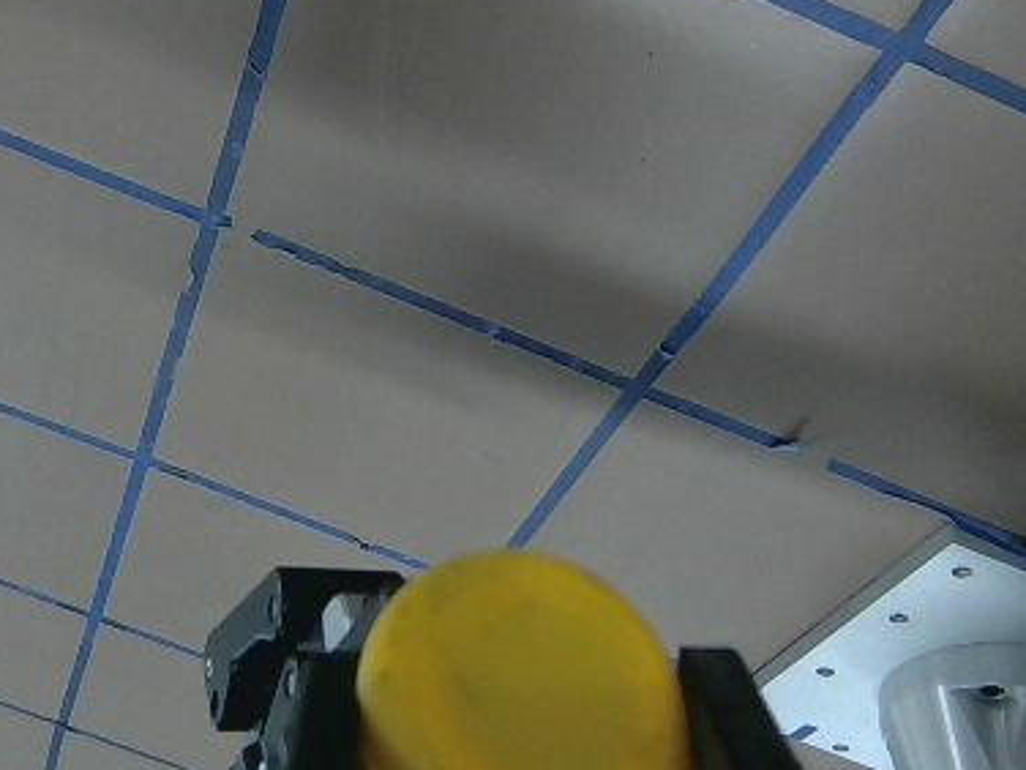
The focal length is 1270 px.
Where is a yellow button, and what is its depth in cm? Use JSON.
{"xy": [517, 692], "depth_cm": 14.0}
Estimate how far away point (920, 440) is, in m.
0.658
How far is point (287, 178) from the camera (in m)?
0.617
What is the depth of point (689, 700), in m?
0.150
